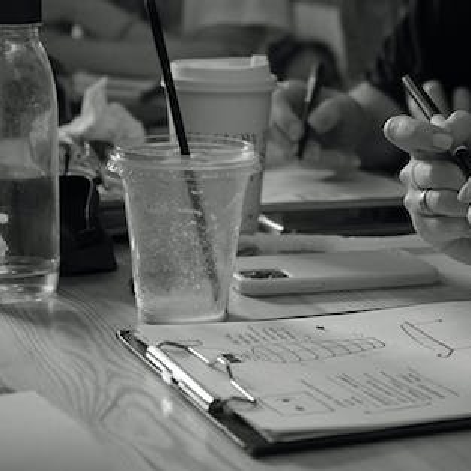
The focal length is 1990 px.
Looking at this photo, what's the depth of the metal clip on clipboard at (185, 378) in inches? 40.4
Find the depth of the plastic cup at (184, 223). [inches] 45.0
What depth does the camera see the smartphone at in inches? 49.1
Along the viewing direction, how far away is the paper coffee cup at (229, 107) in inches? 54.2
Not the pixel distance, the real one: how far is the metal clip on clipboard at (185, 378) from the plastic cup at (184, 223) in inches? 5.6
